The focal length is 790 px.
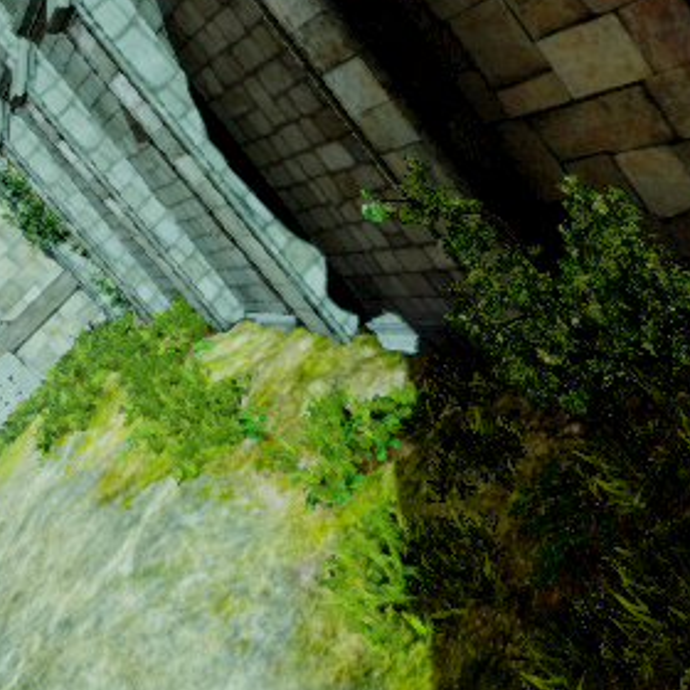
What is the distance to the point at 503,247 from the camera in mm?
5746

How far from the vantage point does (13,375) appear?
59.7 ft

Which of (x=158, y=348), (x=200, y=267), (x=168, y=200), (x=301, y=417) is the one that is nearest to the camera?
(x=301, y=417)

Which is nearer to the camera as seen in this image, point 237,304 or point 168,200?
point 168,200

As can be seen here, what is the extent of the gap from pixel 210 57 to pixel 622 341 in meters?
4.67

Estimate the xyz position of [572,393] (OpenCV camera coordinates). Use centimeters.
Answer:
(148, 26, 567)

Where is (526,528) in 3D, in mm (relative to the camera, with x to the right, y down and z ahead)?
(1165, 1158, 5821)

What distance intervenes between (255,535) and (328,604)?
143cm

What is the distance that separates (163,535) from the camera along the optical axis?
27.8ft

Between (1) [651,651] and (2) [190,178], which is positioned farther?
(2) [190,178]

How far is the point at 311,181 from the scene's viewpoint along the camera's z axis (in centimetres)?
800

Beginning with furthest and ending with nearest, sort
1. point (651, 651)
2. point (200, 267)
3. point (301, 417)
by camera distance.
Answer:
1. point (200, 267)
2. point (301, 417)
3. point (651, 651)

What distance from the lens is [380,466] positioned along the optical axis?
7.49 m

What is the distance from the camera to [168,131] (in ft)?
26.9

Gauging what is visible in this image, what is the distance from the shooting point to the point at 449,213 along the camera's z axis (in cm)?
551

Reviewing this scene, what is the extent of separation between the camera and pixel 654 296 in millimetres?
5359

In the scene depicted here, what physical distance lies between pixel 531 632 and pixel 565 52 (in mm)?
3456

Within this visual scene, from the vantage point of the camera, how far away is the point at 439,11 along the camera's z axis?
512cm

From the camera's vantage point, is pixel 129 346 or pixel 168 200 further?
pixel 129 346

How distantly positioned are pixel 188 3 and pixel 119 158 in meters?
4.84

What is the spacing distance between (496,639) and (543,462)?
1329mm

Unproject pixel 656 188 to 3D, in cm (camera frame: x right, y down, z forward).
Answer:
(192, -102, 513)

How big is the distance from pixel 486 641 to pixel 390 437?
100 inches
